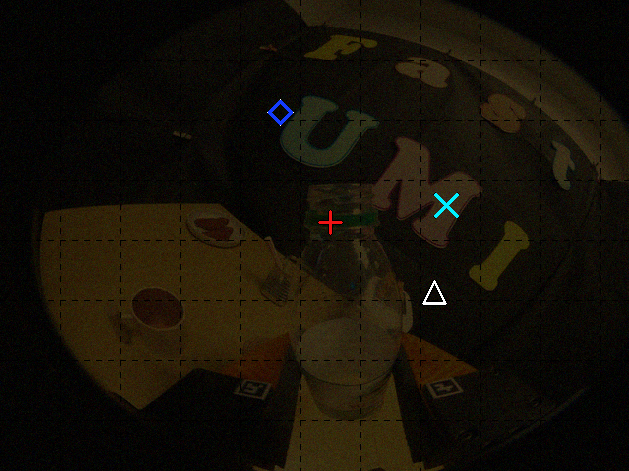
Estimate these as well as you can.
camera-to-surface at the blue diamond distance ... 76.6 cm
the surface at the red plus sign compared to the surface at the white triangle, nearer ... The surface at the red plus sign
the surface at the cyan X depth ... 61.3 cm
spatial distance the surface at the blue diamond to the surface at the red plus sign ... 91.8 cm
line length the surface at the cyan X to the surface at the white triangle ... 35.6 cm
